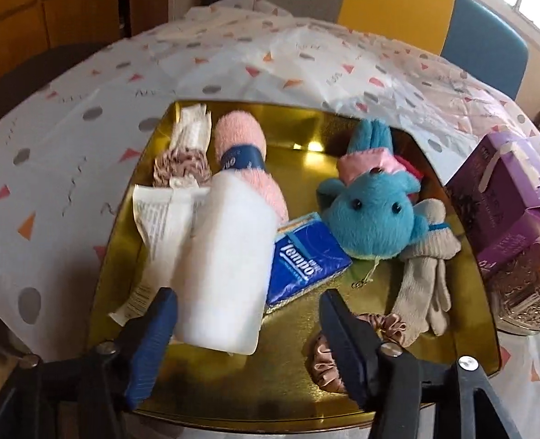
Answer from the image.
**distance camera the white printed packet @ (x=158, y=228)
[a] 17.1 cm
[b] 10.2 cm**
a

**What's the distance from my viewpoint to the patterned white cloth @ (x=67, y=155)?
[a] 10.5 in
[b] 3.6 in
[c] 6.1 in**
a

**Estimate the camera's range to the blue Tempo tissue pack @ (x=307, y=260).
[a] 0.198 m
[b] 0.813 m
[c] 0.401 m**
a

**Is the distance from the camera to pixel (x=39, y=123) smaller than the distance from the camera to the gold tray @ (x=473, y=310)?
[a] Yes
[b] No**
b

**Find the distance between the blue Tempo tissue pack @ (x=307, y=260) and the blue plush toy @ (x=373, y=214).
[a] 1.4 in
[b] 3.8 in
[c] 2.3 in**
c

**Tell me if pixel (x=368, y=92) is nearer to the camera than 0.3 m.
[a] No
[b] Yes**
a

